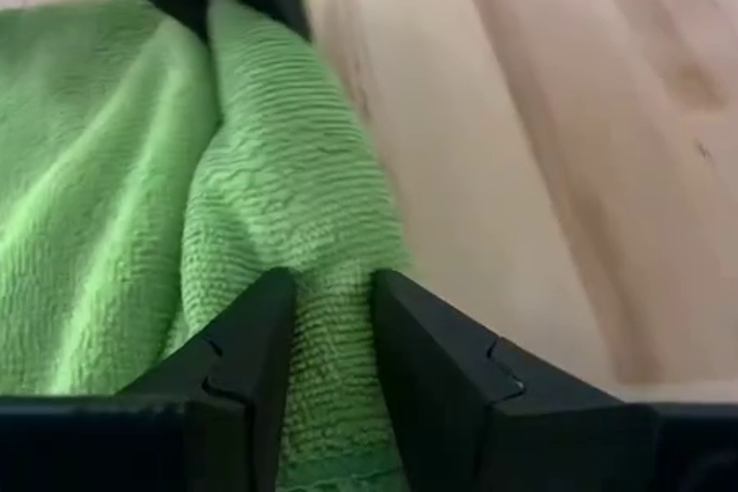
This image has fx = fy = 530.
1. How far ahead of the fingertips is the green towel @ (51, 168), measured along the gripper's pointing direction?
Approximately 44 mm.
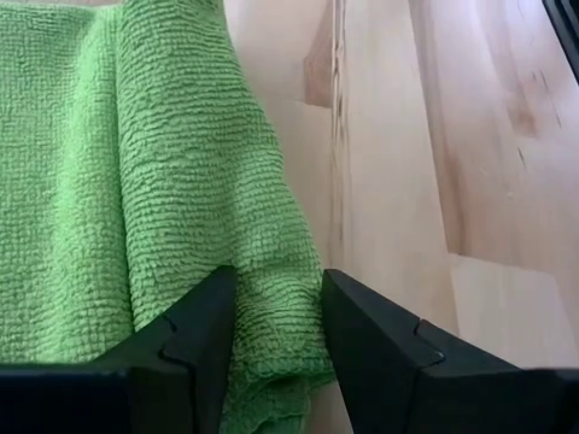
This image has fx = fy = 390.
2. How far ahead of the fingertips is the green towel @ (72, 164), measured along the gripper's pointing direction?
Approximately 20 mm.
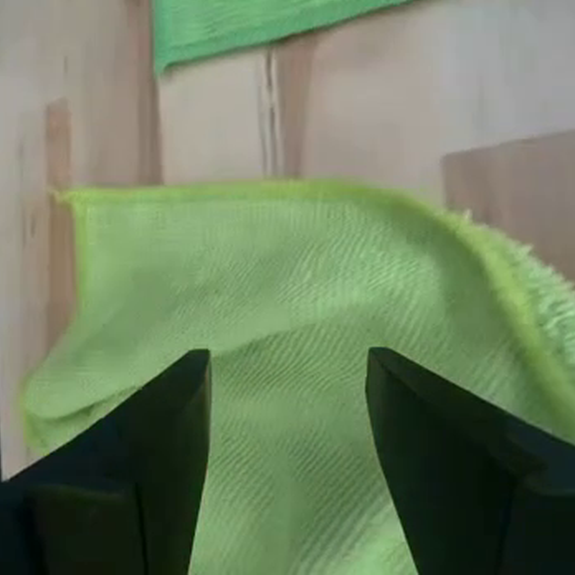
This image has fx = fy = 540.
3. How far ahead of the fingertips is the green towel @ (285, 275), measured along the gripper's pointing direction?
Approximately 49 mm.
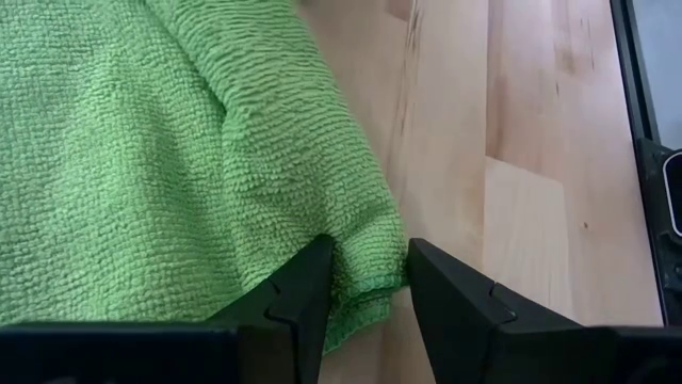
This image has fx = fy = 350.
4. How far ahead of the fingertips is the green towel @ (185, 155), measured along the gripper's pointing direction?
Approximately 8 mm.
